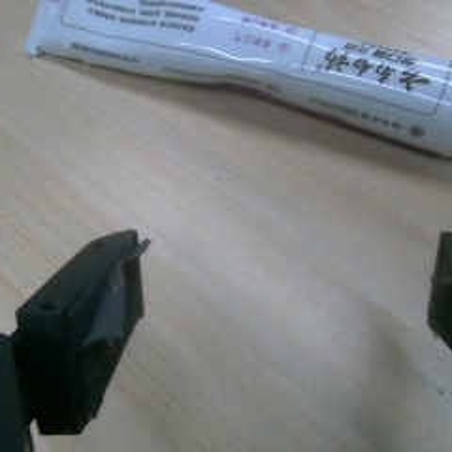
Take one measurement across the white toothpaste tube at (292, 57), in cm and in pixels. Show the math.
Physical span ≈ 2.4 cm
Edges: (282, 100), (300, 29)
Span in the image = √((300 - 282)² + (100 - 29)²) = 73 px
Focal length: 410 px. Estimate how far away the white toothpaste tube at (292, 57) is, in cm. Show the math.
Distance = focal length × physical span / span in the image = 410 × 2.4 / 73 = 13.5 cm
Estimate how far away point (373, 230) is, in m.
0.136
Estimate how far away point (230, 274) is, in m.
0.130
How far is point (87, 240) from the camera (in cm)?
13.6
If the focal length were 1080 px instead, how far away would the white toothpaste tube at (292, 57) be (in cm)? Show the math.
Distance = focal length × physical span / span in the image = 1080 × 2.4 / 73 = 35.5 cm
